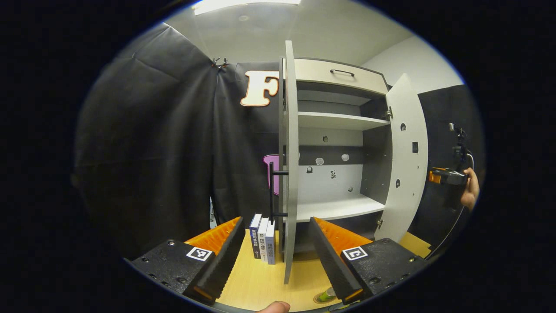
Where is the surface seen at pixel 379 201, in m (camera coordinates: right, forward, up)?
(0.498, 0.513, -0.236)

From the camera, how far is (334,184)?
0.723 metres

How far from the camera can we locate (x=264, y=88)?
2.443ft

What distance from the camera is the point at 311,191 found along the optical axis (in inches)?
28.35

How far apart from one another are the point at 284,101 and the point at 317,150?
36.8 cm

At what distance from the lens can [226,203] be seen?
78.5 cm

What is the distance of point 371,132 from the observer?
0.618 m

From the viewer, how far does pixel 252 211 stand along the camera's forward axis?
2.759 feet

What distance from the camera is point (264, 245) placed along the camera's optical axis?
0.534 metres

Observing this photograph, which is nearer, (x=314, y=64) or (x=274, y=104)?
(x=314, y=64)

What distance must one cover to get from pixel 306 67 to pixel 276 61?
46.7 cm

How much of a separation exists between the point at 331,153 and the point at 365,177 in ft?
0.865

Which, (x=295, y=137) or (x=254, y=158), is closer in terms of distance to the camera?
(x=295, y=137)

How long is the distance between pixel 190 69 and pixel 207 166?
0.600 meters

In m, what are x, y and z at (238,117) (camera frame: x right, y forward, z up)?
(-0.233, 0.776, 0.277)

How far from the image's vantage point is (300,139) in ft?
2.342
